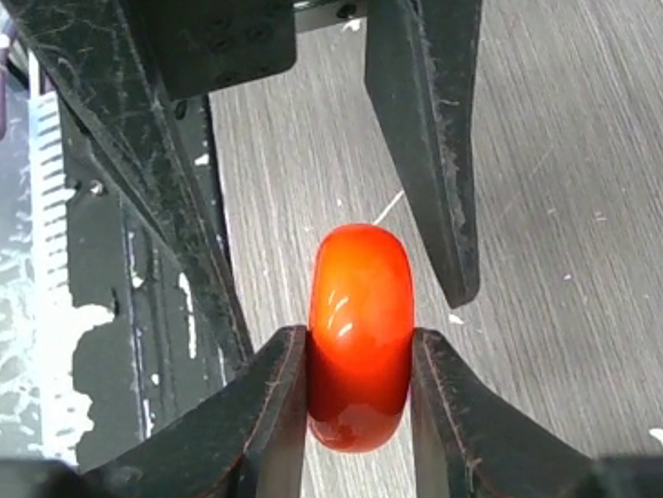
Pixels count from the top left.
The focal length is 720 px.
Q: The red charging case at <358, 337> vs the tabletop at <653, 215>, which is nearer the lens?
A: The red charging case.
Q: Pixel <266, 266> vs pixel <514, 444>, which is nearer the lens?
A: Pixel <514, 444>.
Q: Pixel <4, 113> vs pixel <320, 215>, which is nearer the lens?
A: Pixel <320, 215>.
Q: What is the distance between the camera and pixel <389, 164>, in millimeters?
A: 386mm.
Q: Depth reading at pixel <140, 353>, in millimeters?
A: 404mm.
